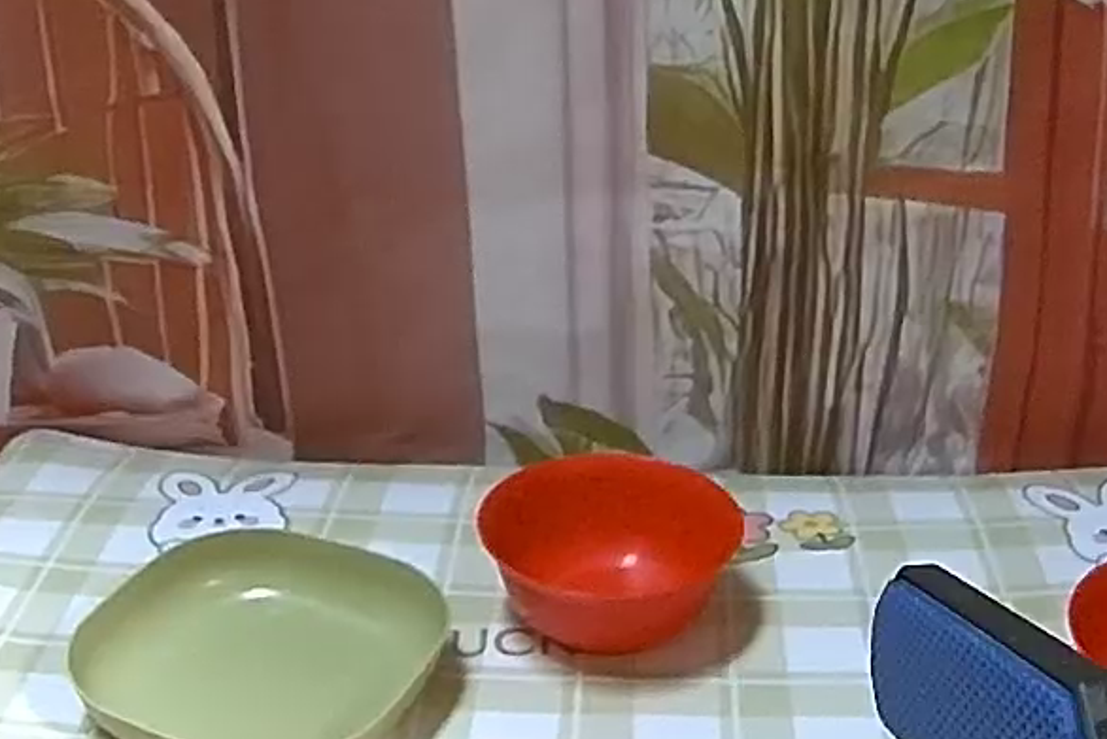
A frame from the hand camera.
In terms of the image's left and right, which way does the green plate near (x=248, y=658) go to reach the red bowl near (x=614, y=547)? Right.
Considering the gripper fingers open to 8 inches, is the red bowl near (x=614, y=547) narrow enough to fit between them? Yes or no? Yes.
The red bowl near (x=614, y=547) remains still. In the picture, must the green plate near (x=248, y=658) travel down or up to get to it? Up.
